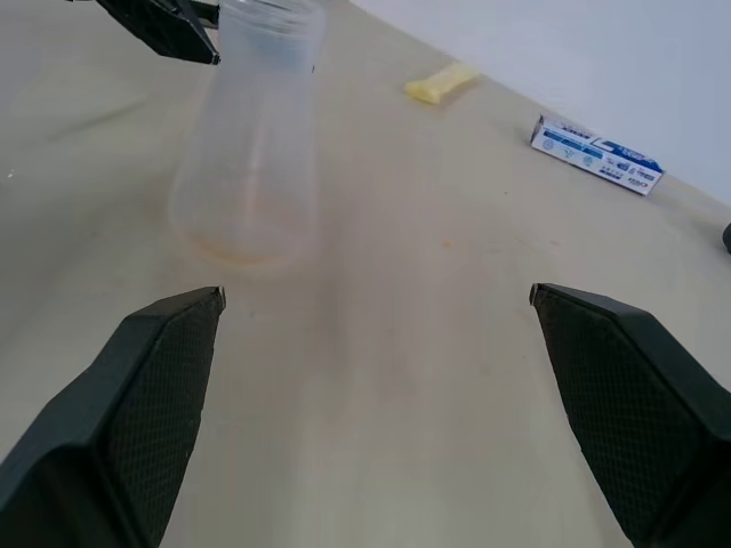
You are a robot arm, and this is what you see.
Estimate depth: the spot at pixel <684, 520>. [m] around 0.060 m
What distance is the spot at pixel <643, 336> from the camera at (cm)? around 7.0 cm
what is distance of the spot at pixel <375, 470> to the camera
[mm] around 191 mm
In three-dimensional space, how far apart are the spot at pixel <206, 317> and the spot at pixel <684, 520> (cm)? around 8.3 cm
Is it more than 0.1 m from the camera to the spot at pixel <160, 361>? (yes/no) no
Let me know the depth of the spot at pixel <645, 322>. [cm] around 7.3 cm
